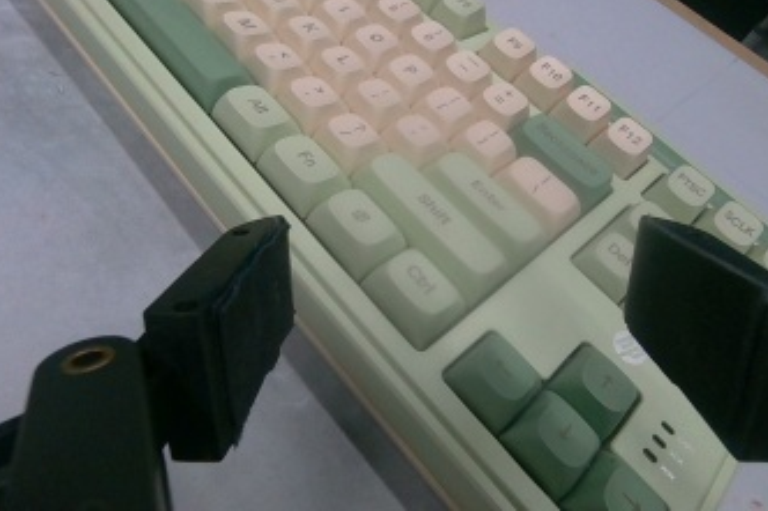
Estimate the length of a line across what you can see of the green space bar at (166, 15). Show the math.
Actual size ~ 1.7 cm
Edge pixels: (141, 38), (181, 3)
Size in the image = sqrt((181 - 141)**2 + (38 - 3)**2) = 53 px
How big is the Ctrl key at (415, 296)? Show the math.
Actual size ~ 2.2 cm
Edge pixels: (386, 263), (444, 329)
Size in the image = sqrt((444 - 386)**2 + (329 - 263)**2) = 88 px
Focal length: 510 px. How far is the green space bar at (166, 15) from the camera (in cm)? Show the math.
Depth = focal length * actual size / size in the image = 510 * 1.7 / 53 = 16.4 cm
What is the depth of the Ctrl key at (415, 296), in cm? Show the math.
Depth = focal length * actual size / size in the image = 510 * 2.2 / 88 = 12.8 cm
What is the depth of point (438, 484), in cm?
11.6
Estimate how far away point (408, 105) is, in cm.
17.0
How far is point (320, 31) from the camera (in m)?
0.174
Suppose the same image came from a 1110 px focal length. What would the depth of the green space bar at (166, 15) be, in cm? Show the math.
Depth = focal length * actual size / size in the image = 1110 * 1.7 / 53 = 35.6 cm
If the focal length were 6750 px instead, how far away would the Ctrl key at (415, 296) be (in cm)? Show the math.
Depth = focal length * actual size / size in the image = 6750 * 2.2 / 88 = 168.8 cm
